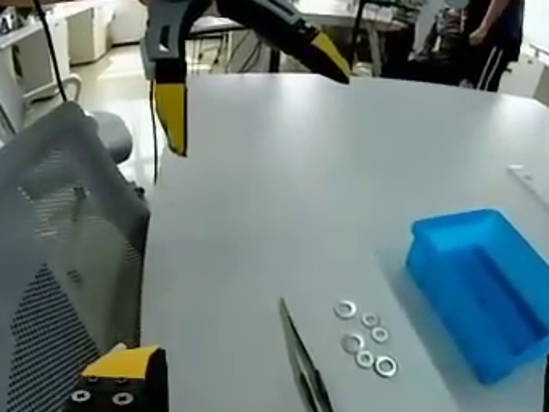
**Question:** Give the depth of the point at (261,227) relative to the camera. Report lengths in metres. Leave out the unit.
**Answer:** 0.370

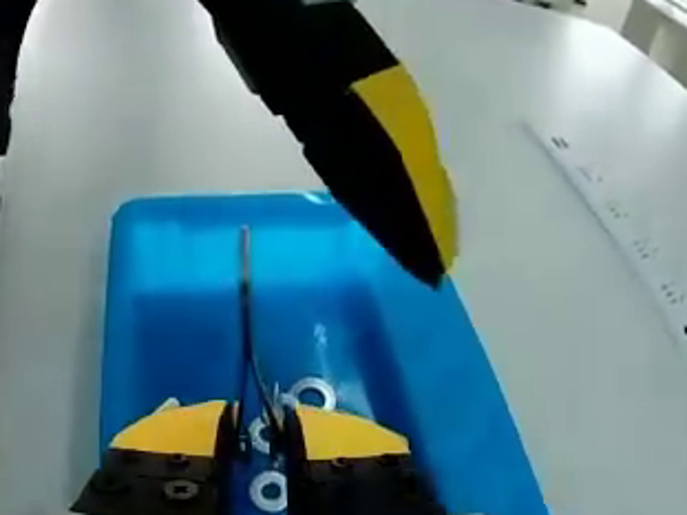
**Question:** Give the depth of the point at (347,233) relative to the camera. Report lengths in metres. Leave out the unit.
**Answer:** 0.203

